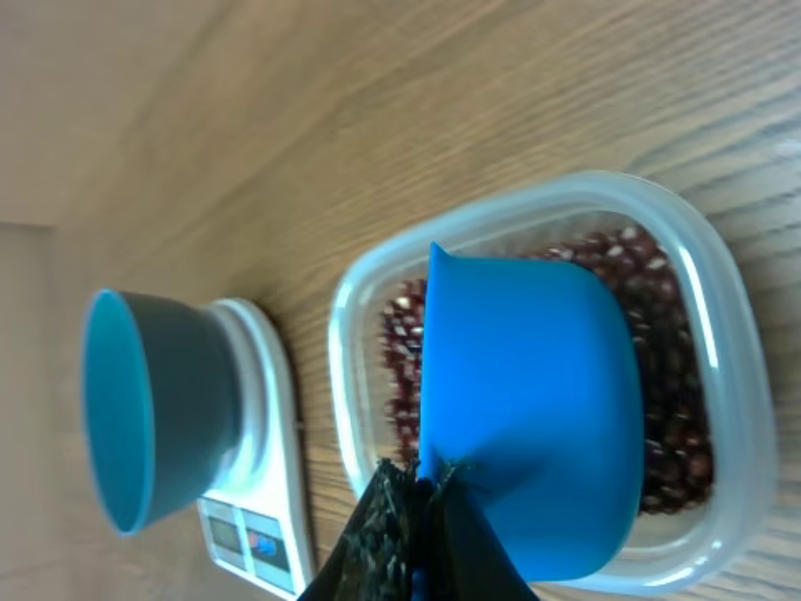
Q: side-to-side offset of the scoop from fingertips
Measure in cm.
A: right: 2.1
Q: Lateral offset direction of the blue bowl located at x=161, y=376 relative to the TCP: left or right?
A: left
Q: distance from fingertips to the white scale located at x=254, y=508 in cm?
A: 35.3
Q: How far forward must the end effector still travel before its fingertips come level with the scoop in cm?
A: 2.6
Q: how much up/down does the arm need to go, in the gripper's frame, to face the scoop straight on
Measure in cm.
A: up: 0.5
